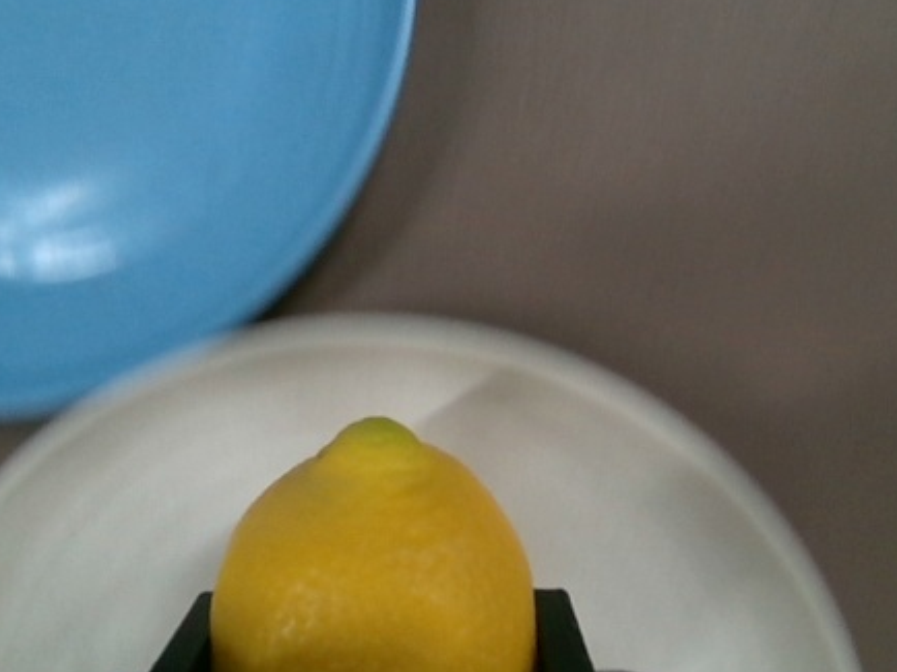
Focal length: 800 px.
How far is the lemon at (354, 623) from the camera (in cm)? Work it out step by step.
Physical size ≈ 5.2 cm
Edges: (211, 628), (533, 619)
Apparent size = √((533 - 211)² + (628 - 619)²) = 322 px
Depth = focal length × physical size / apparent size = 800 × 5.2 / 322 = 12.9 cm
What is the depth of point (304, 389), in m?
0.179
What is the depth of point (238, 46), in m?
0.186
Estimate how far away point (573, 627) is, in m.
0.140
